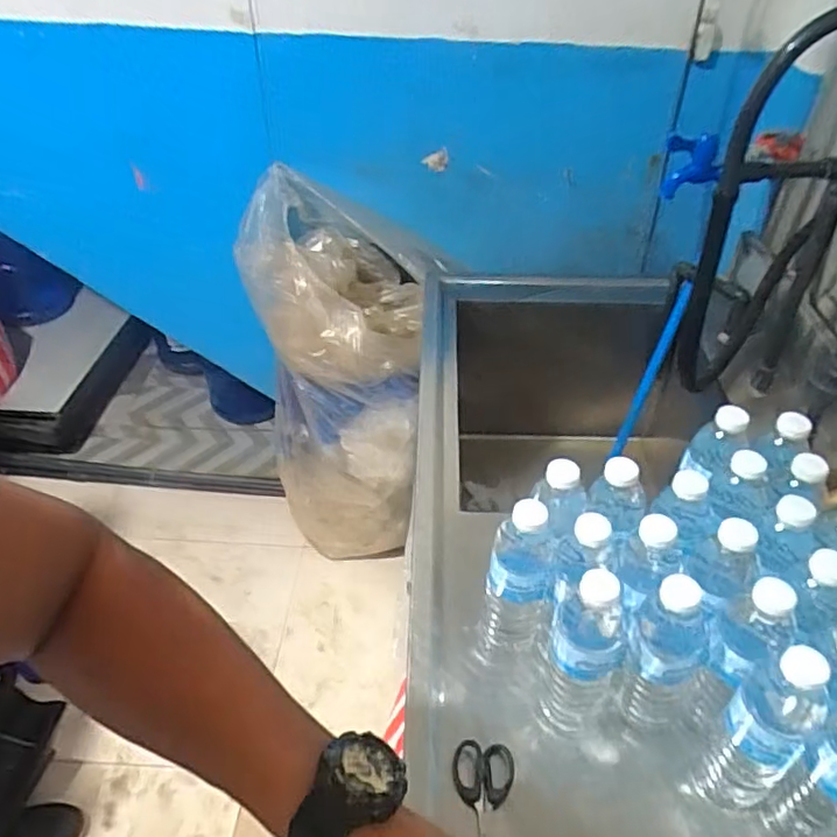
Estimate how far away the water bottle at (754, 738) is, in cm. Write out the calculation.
Opposite edges: (813, 648), (716, 806)
True size ≈ 15.7 cm
Size in the image = √((813 − 716)² + (806 − 648)²) = 185 px
Focal length ≈ 670 px
Distance from the camera = focal length × true size ÷ size in the image = 670 × 15.7 ÷ 185 = 56.9 cm
